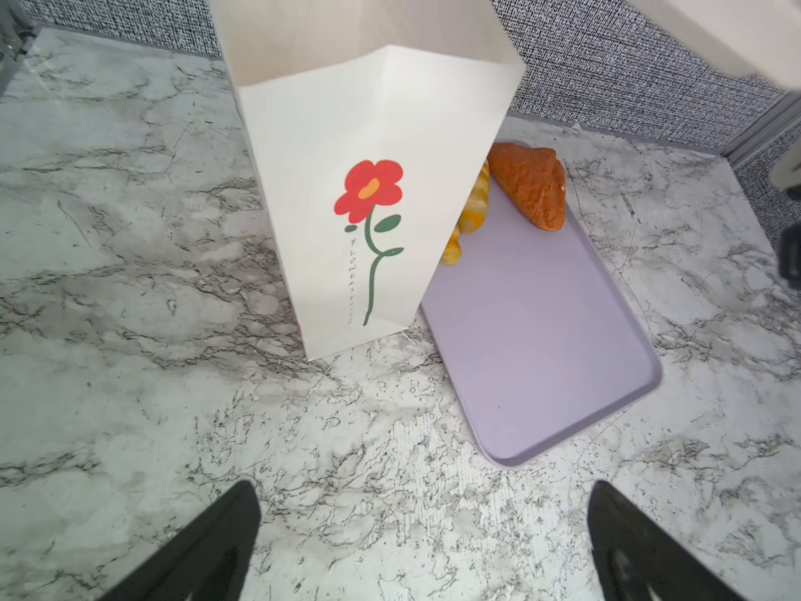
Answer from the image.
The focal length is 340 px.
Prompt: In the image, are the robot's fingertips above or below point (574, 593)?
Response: Above

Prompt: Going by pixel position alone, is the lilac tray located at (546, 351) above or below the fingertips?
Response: Above

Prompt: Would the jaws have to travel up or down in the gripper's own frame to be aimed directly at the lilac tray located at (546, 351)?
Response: Down

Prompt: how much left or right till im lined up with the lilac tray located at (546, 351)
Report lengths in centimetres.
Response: Right 15.4 centimetres

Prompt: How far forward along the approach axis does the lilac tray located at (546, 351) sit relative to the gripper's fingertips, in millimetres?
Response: 271 millimetres

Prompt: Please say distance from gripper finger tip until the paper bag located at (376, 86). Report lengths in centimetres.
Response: 13.0 centimetres

